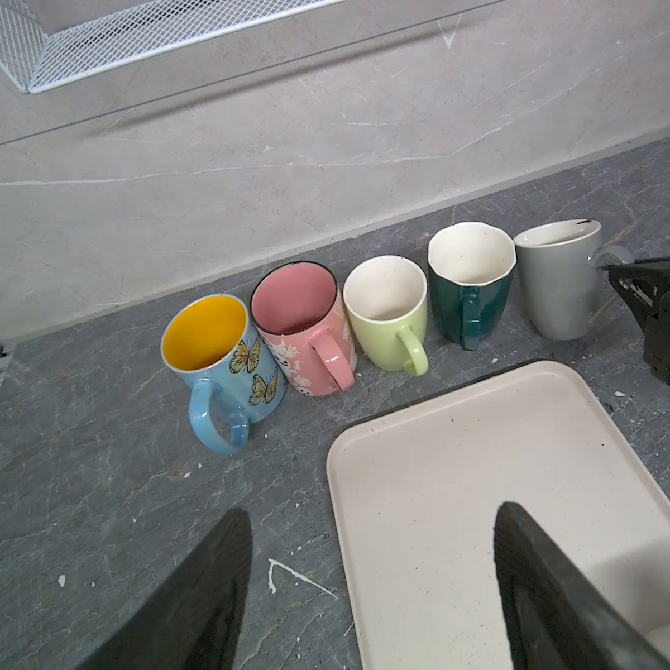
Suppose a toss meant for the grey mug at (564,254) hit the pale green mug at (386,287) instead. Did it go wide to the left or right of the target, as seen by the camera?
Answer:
left
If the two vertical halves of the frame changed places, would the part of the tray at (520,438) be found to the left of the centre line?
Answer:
yes
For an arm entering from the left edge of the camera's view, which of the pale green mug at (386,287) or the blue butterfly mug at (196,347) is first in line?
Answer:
the blue butterfly mug
